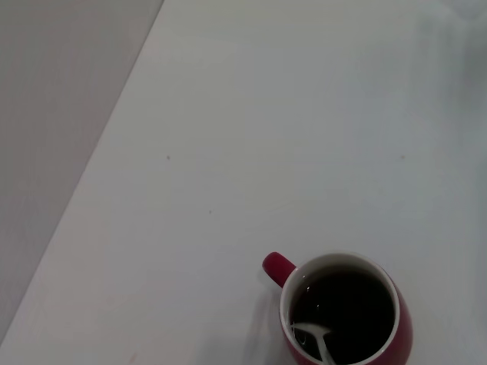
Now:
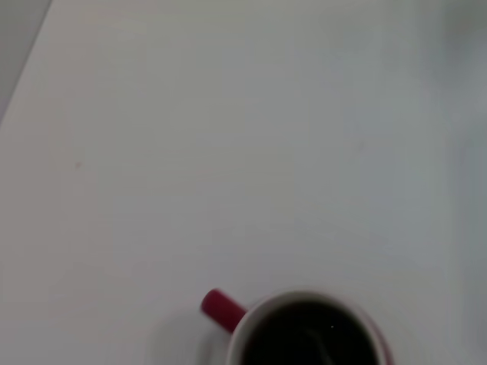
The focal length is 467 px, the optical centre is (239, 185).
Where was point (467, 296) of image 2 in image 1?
[475, 283]
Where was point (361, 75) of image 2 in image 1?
[405, 101]
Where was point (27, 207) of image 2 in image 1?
[125, 189]
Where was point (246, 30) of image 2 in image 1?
[312, 58]
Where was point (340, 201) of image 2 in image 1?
[378, 202]
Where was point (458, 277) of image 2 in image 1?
[469, 268]
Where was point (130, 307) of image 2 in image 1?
[201, 271]
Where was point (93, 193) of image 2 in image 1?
[178, 181]
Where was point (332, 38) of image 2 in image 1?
[383, 69]
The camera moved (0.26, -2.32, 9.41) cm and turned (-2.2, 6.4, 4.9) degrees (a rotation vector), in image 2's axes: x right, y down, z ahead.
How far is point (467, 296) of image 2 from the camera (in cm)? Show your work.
Match in image 1: (475, 283)
Lens distortion: small
Without the rotation = (475, 283) rotated by (2.2, -6.4, -4.9) degrees = (418, 243)
Disparity in y = 243 - 296 = -53 px
Pixels from centre = 243 - 185 = 58 px
Depth = (focal length * move down - pixels from centre * move ahead) / disparity = (467 * (-2.32) - 58 * 9.41) / (-53) = (-1083.44 - 545.78) / (-53) = -1629.22 / (-53) = 30.7 cm
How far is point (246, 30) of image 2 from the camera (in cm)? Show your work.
Match in image 1: (312, 58)
Lens distortion: small
Without the rotation = (312, 58) rotated by (2.2, -6.4, -4.9) degrees = (248, 36)
Disparity in y = 36 - 30 = 6 px, too small to triangulate
Depth: about 46.5 cm
